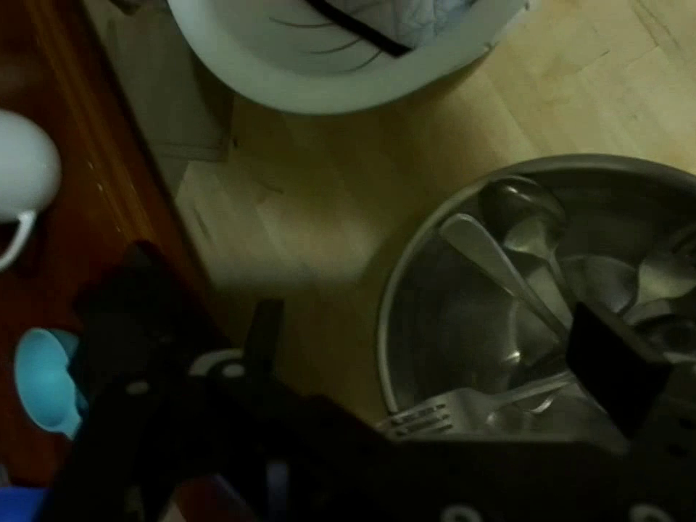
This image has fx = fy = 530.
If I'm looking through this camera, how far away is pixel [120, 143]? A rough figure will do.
The range from the camera to pixel [120, 143] is 38 cm.

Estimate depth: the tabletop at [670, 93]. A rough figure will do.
The range from the camera to the tabletop at [670, 93] is 34 cm.

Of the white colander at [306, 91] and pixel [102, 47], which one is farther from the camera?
For pixel [102, 47] versus the white colander at [306, 91], the deeper object is pixel [102, 47].

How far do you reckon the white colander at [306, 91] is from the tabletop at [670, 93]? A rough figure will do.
The real-world distance between the white colander at [306, 91] and the tabletop at [670, 93] is approximately 23 cm.

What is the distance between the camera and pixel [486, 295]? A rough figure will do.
Pixel [486, 295] is at a depth of 37 cm.

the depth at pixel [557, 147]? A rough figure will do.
The distance between the lens and pixel [557, 147] is 38 cm.

